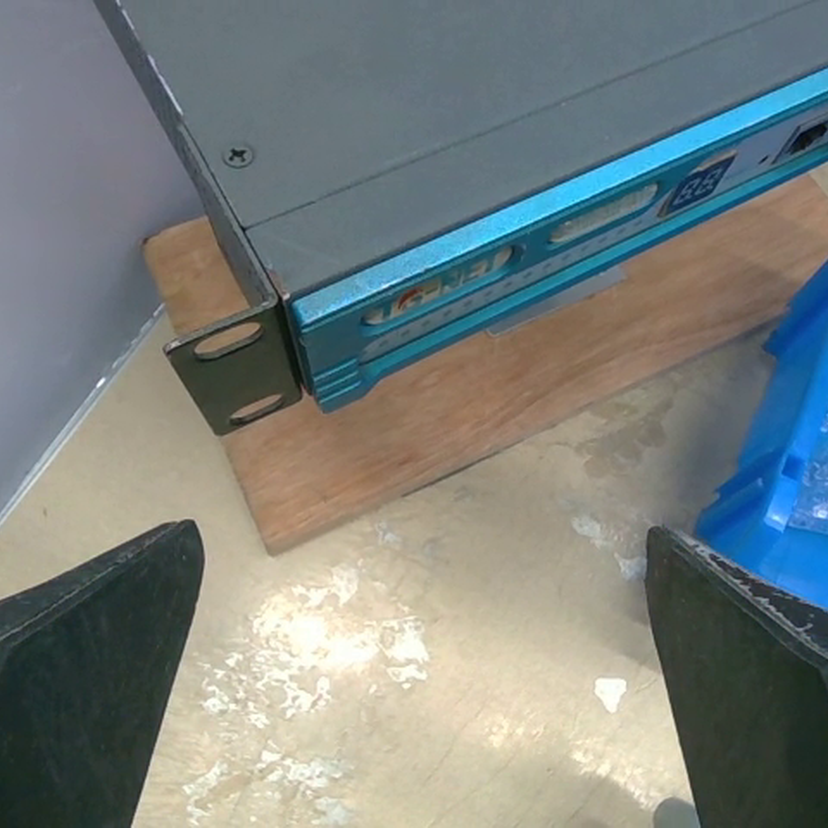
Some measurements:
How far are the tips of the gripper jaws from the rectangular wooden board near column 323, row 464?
about 11.1in
